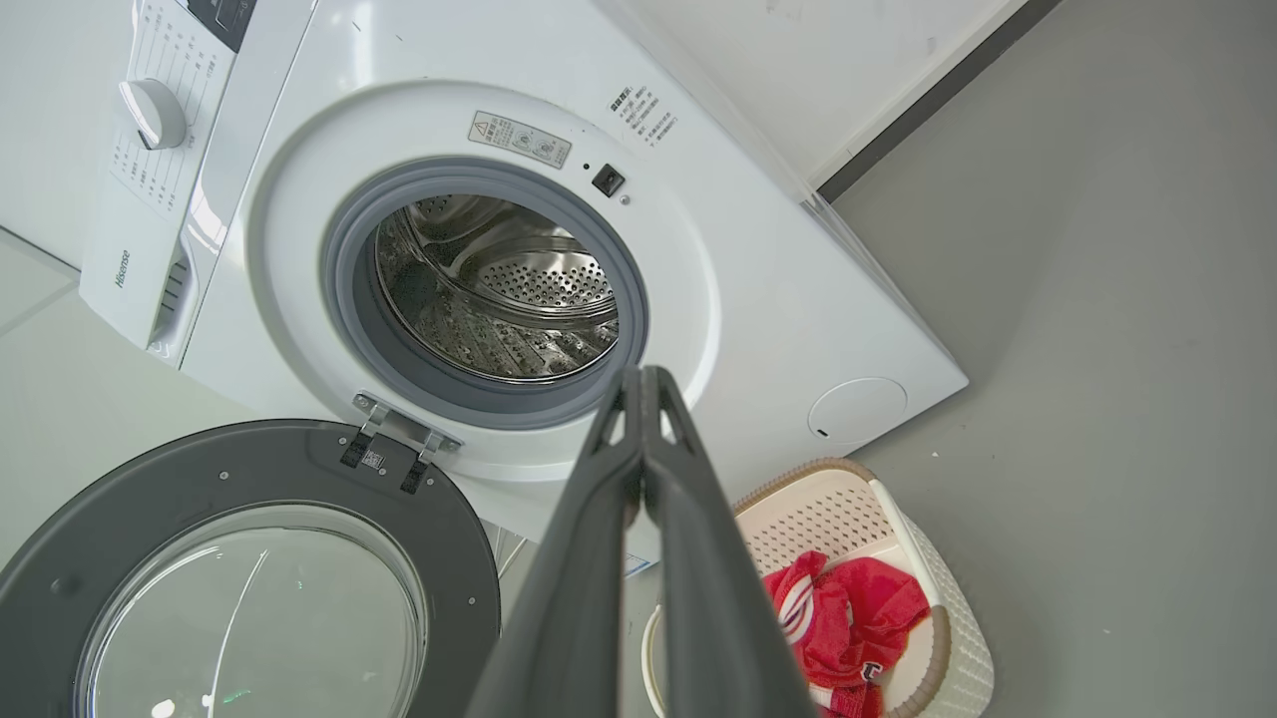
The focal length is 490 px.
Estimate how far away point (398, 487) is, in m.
0.582
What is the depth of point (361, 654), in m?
0.514
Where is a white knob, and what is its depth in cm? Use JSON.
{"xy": [153, 112], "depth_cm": 38.4}
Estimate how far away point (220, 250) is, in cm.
47.3
